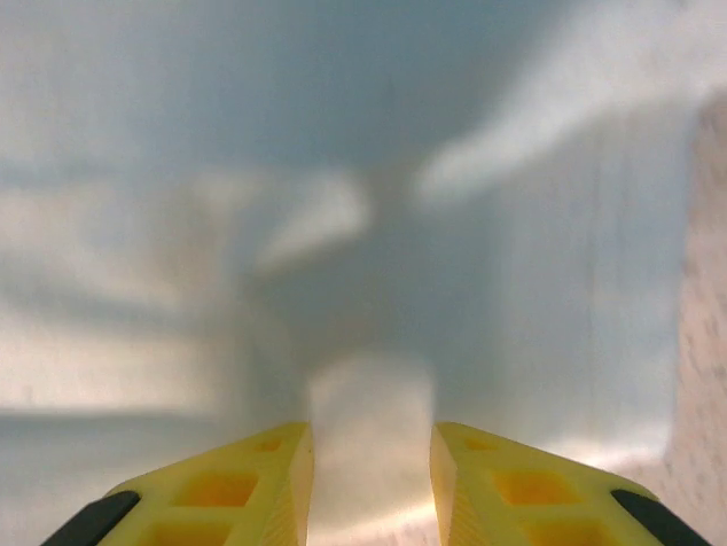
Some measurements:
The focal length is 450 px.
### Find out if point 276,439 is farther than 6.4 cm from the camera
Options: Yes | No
Yes

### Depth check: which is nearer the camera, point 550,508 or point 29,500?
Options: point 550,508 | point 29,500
point 550,508

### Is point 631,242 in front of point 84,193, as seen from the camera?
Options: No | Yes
No

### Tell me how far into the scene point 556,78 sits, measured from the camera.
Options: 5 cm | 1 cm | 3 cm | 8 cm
8 cm

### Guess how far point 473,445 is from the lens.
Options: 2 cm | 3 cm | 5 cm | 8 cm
8 cm

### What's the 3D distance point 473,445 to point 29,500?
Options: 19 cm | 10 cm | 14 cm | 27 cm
10 cm

